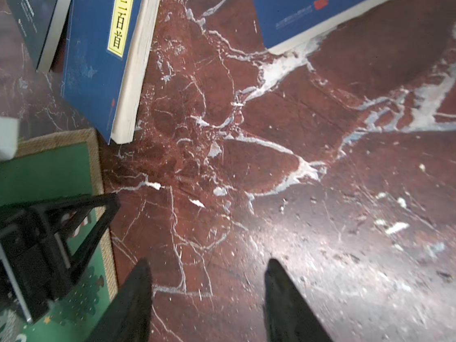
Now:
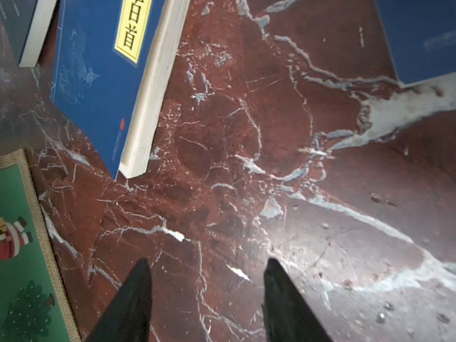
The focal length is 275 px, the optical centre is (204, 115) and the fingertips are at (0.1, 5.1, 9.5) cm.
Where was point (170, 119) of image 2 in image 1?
[148, 97]
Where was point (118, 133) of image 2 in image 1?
[110, 110]
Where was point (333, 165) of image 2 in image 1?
[247, 111]
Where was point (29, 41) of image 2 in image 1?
[44, 51]
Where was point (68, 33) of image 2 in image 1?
[74, 42]
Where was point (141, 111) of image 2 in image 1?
[125, 92]
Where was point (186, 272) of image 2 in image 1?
[163, 213]
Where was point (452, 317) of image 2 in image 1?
[317, 197]
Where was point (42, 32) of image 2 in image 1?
[55, 44]
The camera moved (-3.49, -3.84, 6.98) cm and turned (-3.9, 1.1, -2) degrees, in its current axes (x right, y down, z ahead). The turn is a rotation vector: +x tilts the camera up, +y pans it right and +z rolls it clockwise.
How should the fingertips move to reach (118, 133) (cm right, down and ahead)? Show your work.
Match in image 1: (110, 110)
Lens distortion: small
Corrected for the turn = (110, 110) rotated by (3.9, -1.1, 2) degrees = (104, 88)
Disparity in y = 88 - 133 = -45 px
Pixels from centre = 88 - 115 = -27 px
Depth = (focal length · move down - pixels from centre · move ahead) / disparity = (275 · (-3.84) - (-27) · 6.98) / (-45) = (-1056 - (-188.46)) / (-45) = -867.54 / (-45) = 19.3 cm
Right of the camera = (x - centre x) · depth / focal length = (118 - 204) · 19.3 / 275 = -6.0 cm
Down from the camera = (y - centre y) · depth / focal length = (133 - 115) · 19.3 / 275 = 1.3 cm
From the fingertips = (right, down, depth) - fingertips = (-6.0, 1.3, 19.3) - (0.1, 5.1, 9.5) = (-6.1, -3.8, 9.8) cm
Between the fingers? no
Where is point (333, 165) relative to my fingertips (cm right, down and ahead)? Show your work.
Match in image 1: (247, 111)
Lens distortion: small
Corrected for the turn = (247, 111) rotated by (3.9, -1.1, 2) degrees = (242, 94)
Disparity in x = 242 - 333 = -91 px
Pixels from centre = 242 - 204 = 38 px
Depth = (focal length · move right - pixels from centre · move ahead) / disparity = (275 · (-3.49) - 38 · 6.98) / (-91) = (-959.75 - 265.24) / (-91) = -1224.99 / (-91) = 13.5 cm
Right of the camera = (x - centre x) · depth / focal length = (333 - 204) · 13.5 / 275 = 6.3 cm
Down from the camera = (y - centre y) · depth / focal length = (165 - 115) · 13.5 / 275 = 2.5 cm
From the fingertips = (right, down, depth) - fingertips = (6.3, 2.5, 13.5) - (0.1, 5.1, 9.5) = (6.2, -2.6, 4.0) cm
Between the fingers? no
